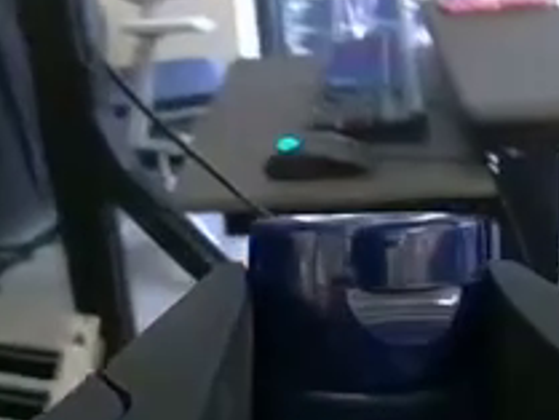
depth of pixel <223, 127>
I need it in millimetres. 1126 mm
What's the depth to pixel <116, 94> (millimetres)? 604 mm
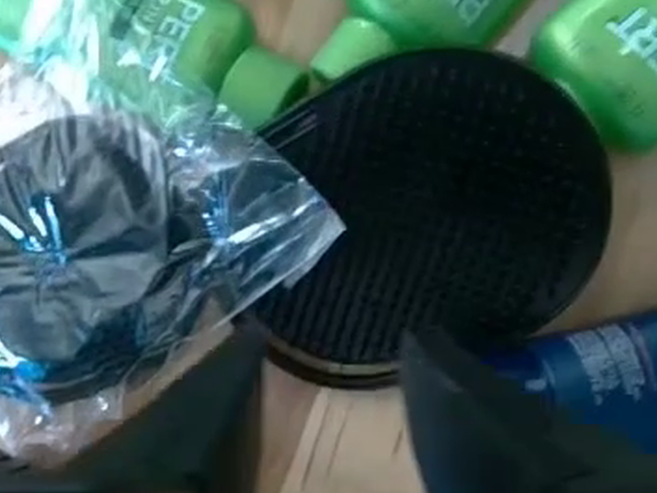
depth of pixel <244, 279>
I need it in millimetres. 153 mm
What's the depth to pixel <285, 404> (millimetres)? 171 mm
